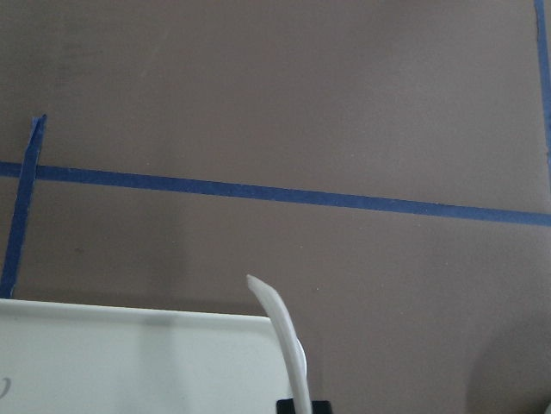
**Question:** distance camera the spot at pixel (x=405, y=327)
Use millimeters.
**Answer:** 290 millimeters

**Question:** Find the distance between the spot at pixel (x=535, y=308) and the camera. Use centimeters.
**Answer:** 30.6 centimeters

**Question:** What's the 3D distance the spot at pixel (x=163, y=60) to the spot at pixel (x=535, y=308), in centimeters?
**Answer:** 34.0 centimeters

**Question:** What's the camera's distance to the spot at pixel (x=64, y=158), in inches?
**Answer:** 10.9 inches

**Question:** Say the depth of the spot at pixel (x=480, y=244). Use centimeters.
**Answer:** 31.0 centimeters

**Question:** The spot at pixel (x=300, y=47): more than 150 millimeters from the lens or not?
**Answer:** yes

